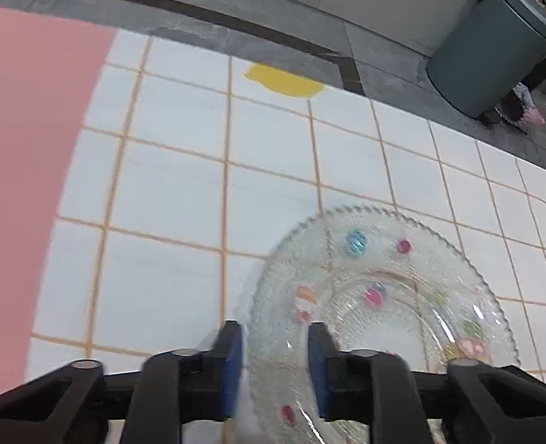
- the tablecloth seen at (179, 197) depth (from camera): 192 mm
